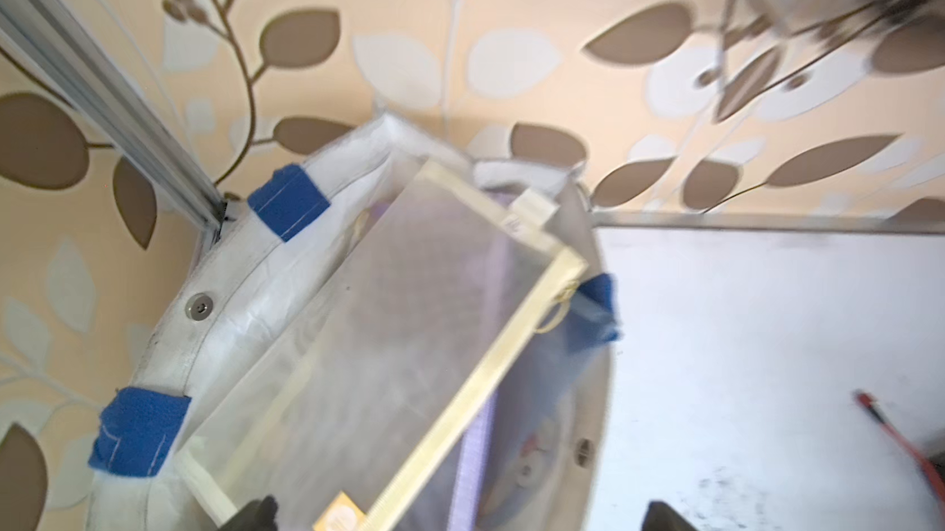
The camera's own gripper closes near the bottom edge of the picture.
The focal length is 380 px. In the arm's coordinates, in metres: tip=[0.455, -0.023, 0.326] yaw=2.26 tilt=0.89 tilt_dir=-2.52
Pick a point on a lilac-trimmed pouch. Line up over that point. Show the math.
Lilac-trimmed pouch: at (467, 486)
Where the gripper would land: (443, 505)
Error right in the image ~ 0.011 m
Error up in the image ~ 0.007 m
Image right, in the arm's axes = (cos(yaw), sin(yaw)) = (cos(2.26), sin(2.26)) = (-0.636, 0.772)
Image up, in the arm's axes = (-sin(yaw), cos(yaw)) = (-0.772, -0.636)
Move = error right * image right + error up * image up = 0.011 * (-0.636, 0.772) + 0.007 * (-0.772, -0.636) = (-0.012, 0.004) m
Goal = tip + move = (0.455, -0.023) + (-0.012, 0.004) = (0.443, -0.019) m
Length of the move = sqrt((-0.012)**2 + 0.004**2) = 0.013 m
Already lined up (within 0.02 m)? 0.013 < 0.02, so yes
